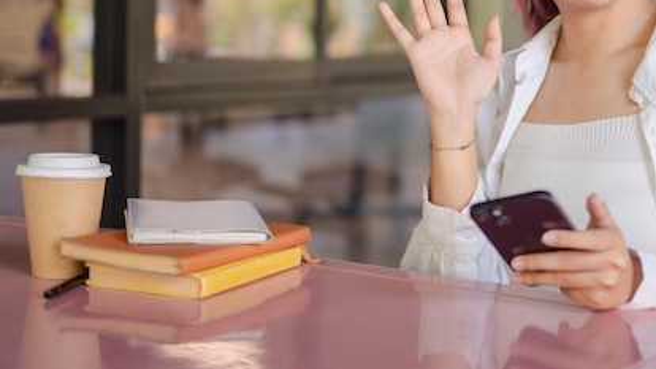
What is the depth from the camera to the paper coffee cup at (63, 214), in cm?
173.1
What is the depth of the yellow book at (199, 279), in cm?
162.2
